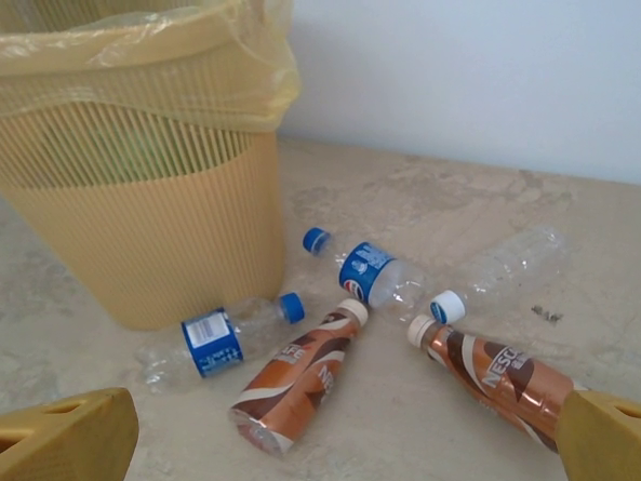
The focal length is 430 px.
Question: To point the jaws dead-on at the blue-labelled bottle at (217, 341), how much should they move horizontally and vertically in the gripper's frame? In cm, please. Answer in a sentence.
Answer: In the gripper frame, pointing the fingers straight at the blue-labelled bottle at (217, 341) calls for a shift of 11.6 centimetres to the left and 16.7 centimetres down.

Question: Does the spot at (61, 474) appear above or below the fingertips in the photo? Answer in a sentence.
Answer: The spot at (61, 474) appears below the fingertips in the photo.

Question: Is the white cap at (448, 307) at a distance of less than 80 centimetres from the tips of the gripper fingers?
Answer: yes

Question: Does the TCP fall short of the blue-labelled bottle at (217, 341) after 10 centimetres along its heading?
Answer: yes

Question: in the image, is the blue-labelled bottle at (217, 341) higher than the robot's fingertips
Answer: Yes.

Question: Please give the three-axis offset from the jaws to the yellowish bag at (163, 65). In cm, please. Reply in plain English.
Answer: Approximately 10.6 centimetres to the left, 6.1 centimetres up and 19.7 centimetres forward.

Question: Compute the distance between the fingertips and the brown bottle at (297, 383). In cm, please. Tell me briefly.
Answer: Something like 26.2 centimetres.

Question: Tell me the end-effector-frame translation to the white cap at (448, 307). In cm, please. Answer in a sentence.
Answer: The hand-frame displacement from the fingertips to the white cap at (448, 307) is 9.7 centimetres to the right, 15.6 centimetres down and 27.7 centimetres forward.

